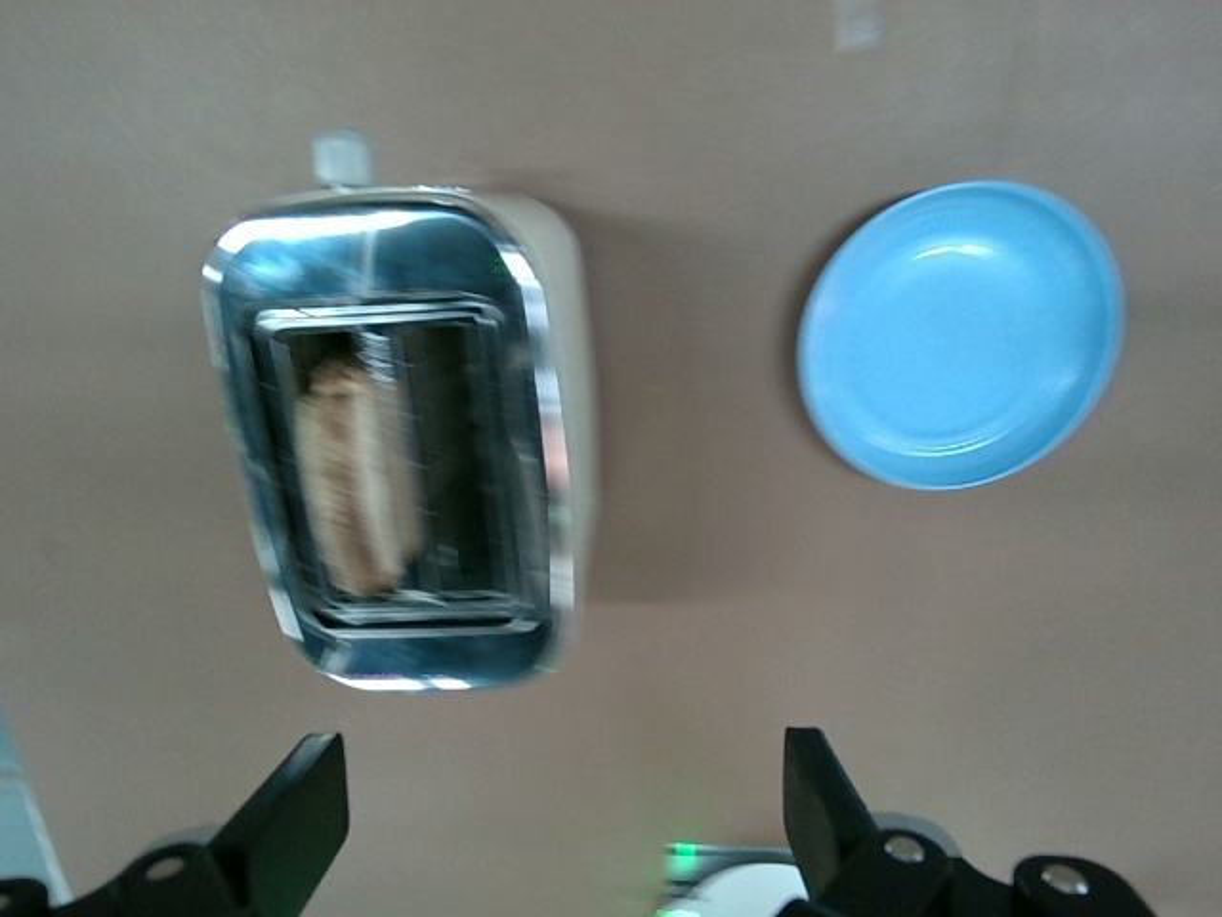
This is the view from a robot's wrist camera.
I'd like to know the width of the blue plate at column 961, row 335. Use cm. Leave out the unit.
20.3
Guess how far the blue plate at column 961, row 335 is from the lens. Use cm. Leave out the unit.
48.3
